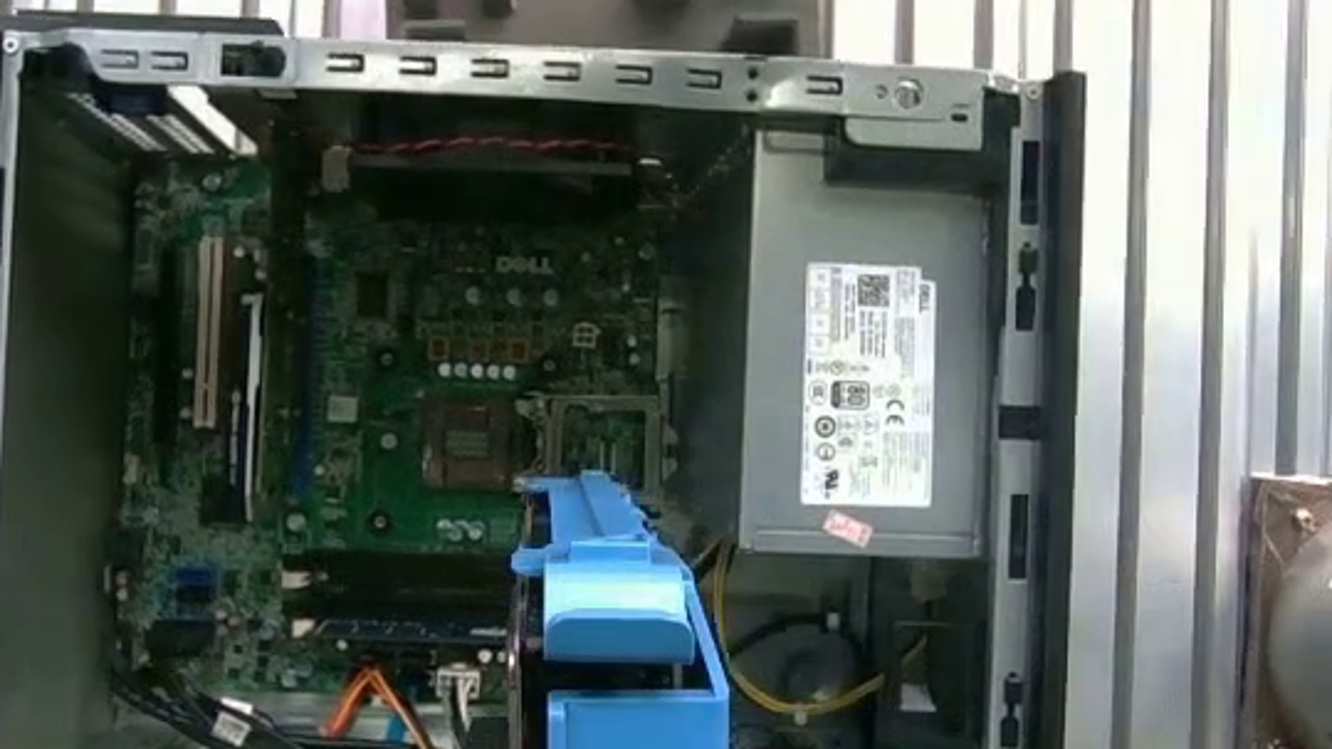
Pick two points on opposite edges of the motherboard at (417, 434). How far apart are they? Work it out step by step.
Physical span ≈ 24.3 cm
Endpoints: (128, 417), (664, 450)
Span in the image = sqrt((664 - 128)^2 + (450 - 417)^2) = 537 px
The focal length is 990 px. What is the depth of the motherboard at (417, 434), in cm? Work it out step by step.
Depth = focal length * physical span / span in the image = 990 * 24.3 / 537 = 44.8 cm
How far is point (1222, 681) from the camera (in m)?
0.481
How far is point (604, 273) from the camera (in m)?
0.454
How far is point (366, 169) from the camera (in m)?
0.317
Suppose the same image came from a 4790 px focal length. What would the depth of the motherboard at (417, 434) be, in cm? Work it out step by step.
Depth = focal length * physical span / span in the image = 4790 * 24.3 / 537 = 216.8 cm
